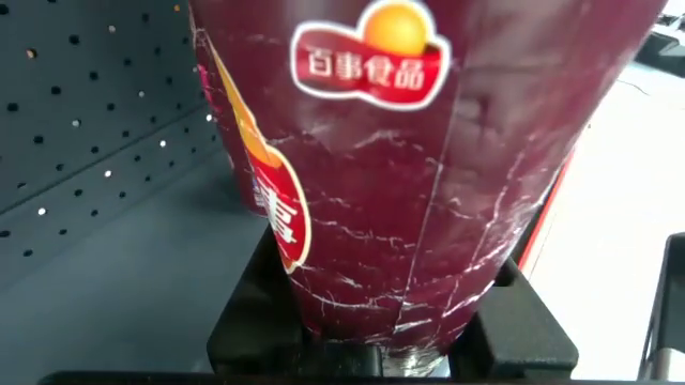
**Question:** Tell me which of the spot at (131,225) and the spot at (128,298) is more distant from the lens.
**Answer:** spot at (131,225)

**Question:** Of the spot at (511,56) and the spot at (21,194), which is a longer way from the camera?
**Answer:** spot at (21,194)

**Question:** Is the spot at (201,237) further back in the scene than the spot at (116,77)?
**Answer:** yes

